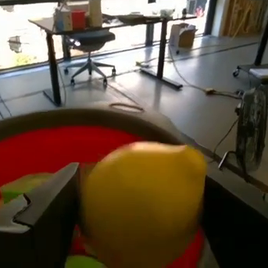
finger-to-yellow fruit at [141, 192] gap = 32 mm
